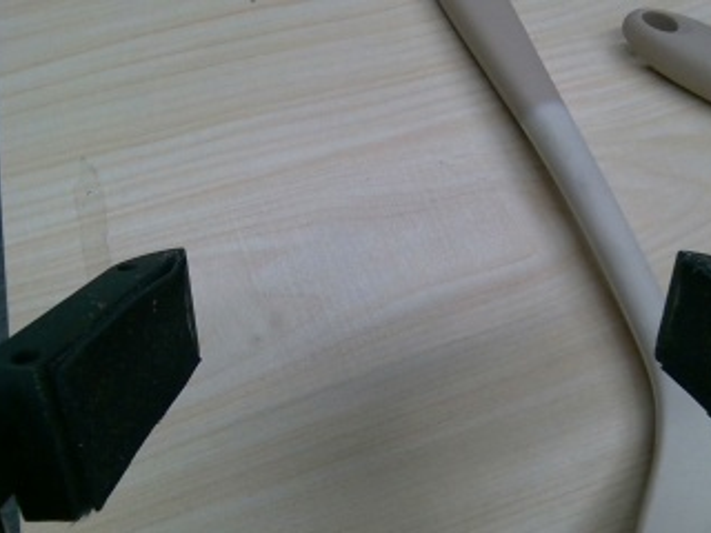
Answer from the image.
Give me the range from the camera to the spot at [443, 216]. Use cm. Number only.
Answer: 16.9
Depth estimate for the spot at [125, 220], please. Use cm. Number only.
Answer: 17.7
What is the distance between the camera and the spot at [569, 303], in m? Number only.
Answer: 0.155
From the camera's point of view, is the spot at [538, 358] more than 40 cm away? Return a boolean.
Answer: false
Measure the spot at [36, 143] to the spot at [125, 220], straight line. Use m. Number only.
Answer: 0.052
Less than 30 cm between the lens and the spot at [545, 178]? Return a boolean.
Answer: true
